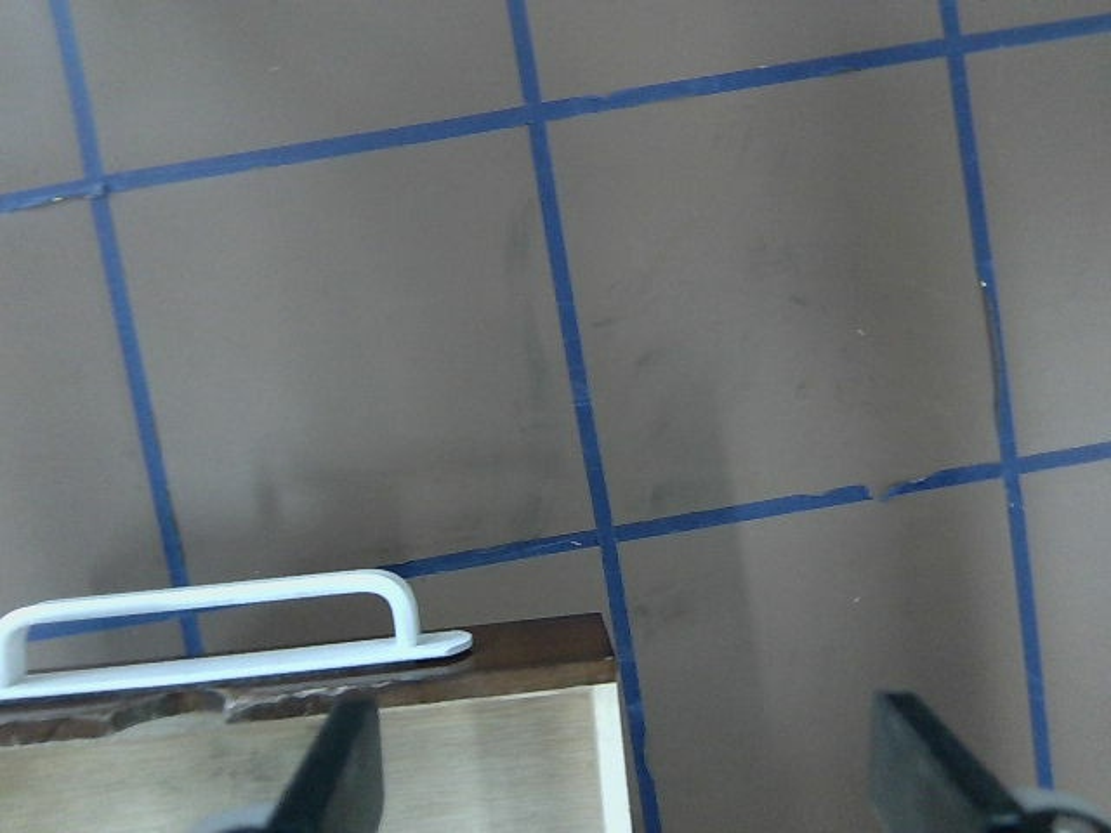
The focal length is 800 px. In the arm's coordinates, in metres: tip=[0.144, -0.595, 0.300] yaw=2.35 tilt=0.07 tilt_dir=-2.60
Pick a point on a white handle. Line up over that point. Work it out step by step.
White handle: at (410, 646)
Spot straight below the gripper: (573, 503)
Error right in the picture ≈ -0.068 m
Error up in the picture ≈ -0.034 m
Picture right, in the arm's axes = (cos(yaw), sin(yaw)) = (cos(2.35), sin(2.35)) = (-0.703, 0.711)
Picture up, in the arm's axes = (-sin(yaw), cos(yaw)) = (-0.711, -0.703)
Move = error right × picture right + error up × picture up = -0.068 × (-0.703, 0.711) + (-0.034) × (-0.711, -0.703) = (0.072, -0.024) m
New position = tip + move = (0.144, -0.595) + (0.072, -0.024) = (0.216, -0.619) m
Length of the move = √(0.072² + (-0.024)²) = 0.076 m
Lined up already (within 0.02 m)? 0.076 ≥ 0.02, so no
